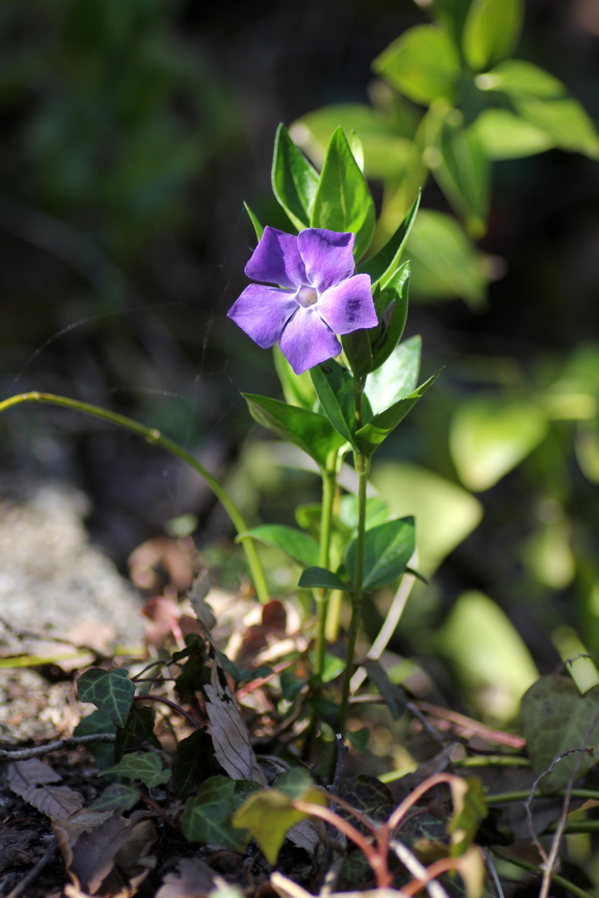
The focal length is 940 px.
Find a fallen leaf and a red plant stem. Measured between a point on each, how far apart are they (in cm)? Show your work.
Fallen leaf: pixel (230, 730), depth ≈ 26.8 cm
Red plant stem: pixel (354, 837), depth ≈ 21.2 cm
Gap in the image plane ≈ 3.3 cm
Depth gap = 26.8 − 21.2 = 5.6 cm
Straight-line distance = √(gap in the image plane² + depth gap²) = √(3.3² + 5.6²) = 6.5 cm
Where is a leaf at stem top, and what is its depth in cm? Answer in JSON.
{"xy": [344, 195], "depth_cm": 26.0}
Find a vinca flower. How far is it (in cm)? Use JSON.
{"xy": [303, 295], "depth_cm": 25.5}
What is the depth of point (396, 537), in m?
0.287
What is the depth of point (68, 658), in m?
0.329
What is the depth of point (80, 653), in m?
0.330
